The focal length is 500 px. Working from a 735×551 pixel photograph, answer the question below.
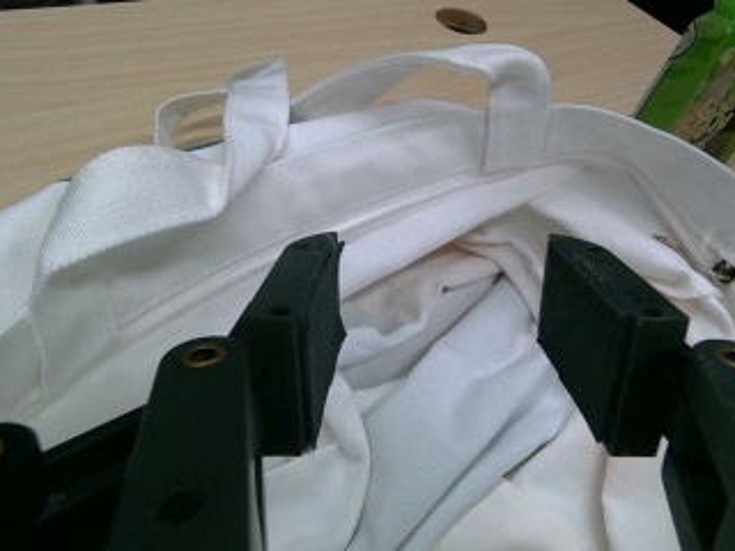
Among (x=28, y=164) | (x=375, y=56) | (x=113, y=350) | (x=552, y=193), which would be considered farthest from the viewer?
(x=375, y=56)

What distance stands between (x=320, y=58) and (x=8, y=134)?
0.20 meters

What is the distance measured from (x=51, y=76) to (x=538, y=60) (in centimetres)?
29.4

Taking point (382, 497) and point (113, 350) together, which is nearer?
point (113, 350)

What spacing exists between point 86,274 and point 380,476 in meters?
0.11

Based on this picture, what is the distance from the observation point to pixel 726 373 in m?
0.07

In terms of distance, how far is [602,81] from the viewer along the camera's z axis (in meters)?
0.42

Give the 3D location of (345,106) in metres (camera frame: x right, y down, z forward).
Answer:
(-0.009, -0.070, 0.208)

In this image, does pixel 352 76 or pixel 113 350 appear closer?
pixel 113 350

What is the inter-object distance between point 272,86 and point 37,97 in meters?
0.18

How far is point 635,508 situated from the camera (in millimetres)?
180

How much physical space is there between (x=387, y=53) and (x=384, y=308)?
262 mm

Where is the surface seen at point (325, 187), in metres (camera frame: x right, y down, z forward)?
(-0.015, -0.032, 0.181)

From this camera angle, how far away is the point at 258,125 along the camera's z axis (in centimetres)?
18.1

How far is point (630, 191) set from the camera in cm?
20.9

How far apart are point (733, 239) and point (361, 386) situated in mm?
158

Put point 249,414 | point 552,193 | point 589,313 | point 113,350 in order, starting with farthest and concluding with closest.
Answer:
point 552,193 → point 113,350 → point 589,313 → point 249,414

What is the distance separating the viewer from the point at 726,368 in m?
0.07

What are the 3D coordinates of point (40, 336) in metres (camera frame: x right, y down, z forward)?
(-0.074, 0.014, 0.119)

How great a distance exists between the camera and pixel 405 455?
178 mm

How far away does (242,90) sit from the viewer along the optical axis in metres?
0.20

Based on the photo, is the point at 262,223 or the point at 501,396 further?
the point at 501,396

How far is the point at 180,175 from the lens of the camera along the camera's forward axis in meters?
0.14
